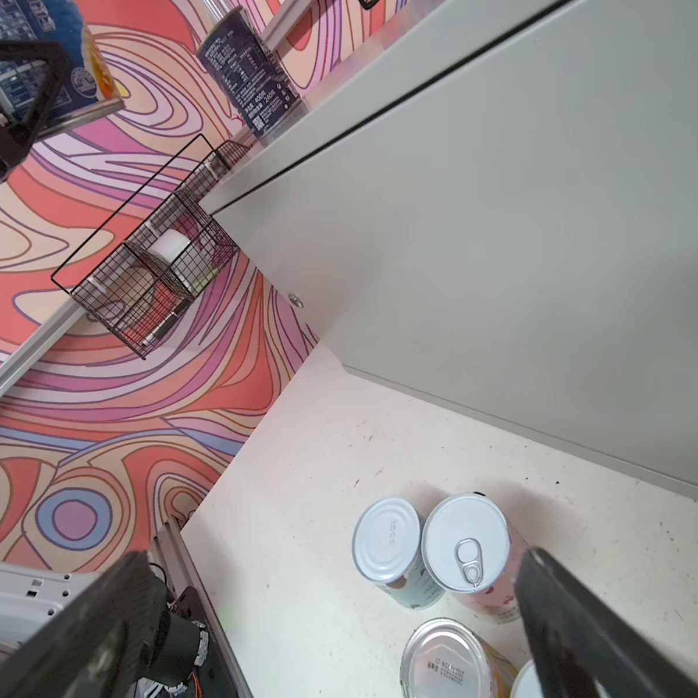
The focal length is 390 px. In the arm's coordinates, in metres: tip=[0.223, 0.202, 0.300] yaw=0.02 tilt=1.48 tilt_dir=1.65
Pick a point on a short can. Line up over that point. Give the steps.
Short can: pixel (388, 527)
Going straight down, the gripper lands: below the picture
Offset right in the picture ≈ -0.096 m
Offset up in the picture ≈ 0.172 m
Picture right, in the arm's axes = (cos(yaw), sin(yaw)) = (cos(0.02), sin(0.02)) = (1.000, 0.020)
Picture up, in the arm's axes = (-sin(yaw), cos(yaw)) = (-0.020, 1.000)
Move = offset right × picture right + offset up × picture up = -0.096 × (1.000, 0.020) + 0.172 × (-0.020, 1.000) = (-0.099, 0.170) m
New position = tip + move = (0.223, 0.202) + (-0.099, 0.170) = (0.124, 0.372) m
Length of the move = √((-0.099)² + 0.170²) = 0.197 m
Lined up before the move (within 0.02 m)? 0.197 ≥ 0.02, so no
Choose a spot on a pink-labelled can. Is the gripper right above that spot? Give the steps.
Pink-labelled can: pixel (474, 546)
Going straight down, the gripper lands: below the picture
Offset right in the picture ≈ -0.022 m
Offset up in the picture ≈ 0.126 m
Picture right, in the arm's axes = (cos(yaw), sin(yaw)) = (cos(0.02), sin(0.02)) = (1.000, 0.020)
Picture up, in the arm's axes = (-sin(yaw), cos(yaw)) = (-0.020, 1.000)
Move = offset right × picture right + offset up × picture up = -0.022 × (1.000, 0.020) + 0.126 × (-0.020, 1.000) = (-0.025, 0.126) m
New position = tip + move = (0.223, 0.202) + (-0.025, 0.126) = (0.198, 0.328) m
Length of the move = √((-0.025)² + 0.126²) = 0.128 m
Lined up (within 0.02 m)? 0.128 ≥ 0.02, so no
